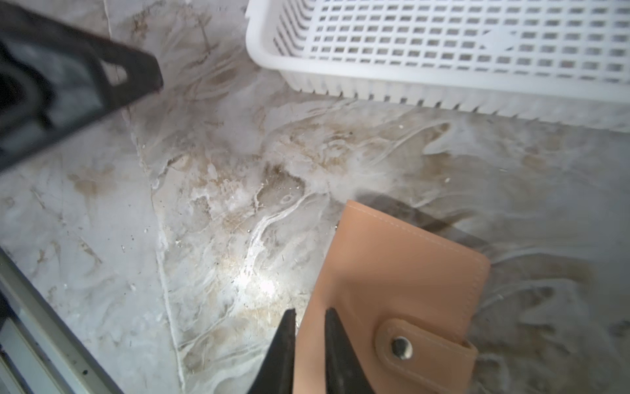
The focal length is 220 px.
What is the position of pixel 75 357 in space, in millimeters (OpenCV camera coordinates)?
(-191, 122, 179)

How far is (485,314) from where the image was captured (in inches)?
4.52

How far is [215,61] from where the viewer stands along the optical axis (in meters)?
0.181

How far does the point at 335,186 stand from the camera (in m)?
0.143

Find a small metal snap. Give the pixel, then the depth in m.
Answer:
(402, 347), 0.106 m

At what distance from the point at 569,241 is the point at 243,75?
0.724ft

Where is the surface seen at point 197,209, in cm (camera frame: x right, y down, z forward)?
(-8.6, 0.9, 16.8)

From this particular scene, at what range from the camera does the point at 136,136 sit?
192mm

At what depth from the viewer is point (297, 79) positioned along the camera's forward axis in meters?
0.139

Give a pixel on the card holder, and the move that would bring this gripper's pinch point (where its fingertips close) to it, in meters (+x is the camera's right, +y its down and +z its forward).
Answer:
[402,273], offset (0.046, -0.014, 0.016)

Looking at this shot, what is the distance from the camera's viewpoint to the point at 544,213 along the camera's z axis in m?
0.114

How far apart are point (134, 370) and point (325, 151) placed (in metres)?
0.206

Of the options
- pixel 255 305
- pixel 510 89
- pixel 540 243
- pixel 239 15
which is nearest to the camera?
pixel 510 89

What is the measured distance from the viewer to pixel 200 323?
0.509 ft

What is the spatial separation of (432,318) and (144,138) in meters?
0.241

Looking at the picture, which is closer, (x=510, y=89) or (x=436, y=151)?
(x=510, y=89)

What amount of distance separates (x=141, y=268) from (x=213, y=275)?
0.067 meters

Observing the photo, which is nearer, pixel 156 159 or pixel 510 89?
pixel 510 89

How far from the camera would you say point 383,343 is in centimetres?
10.7
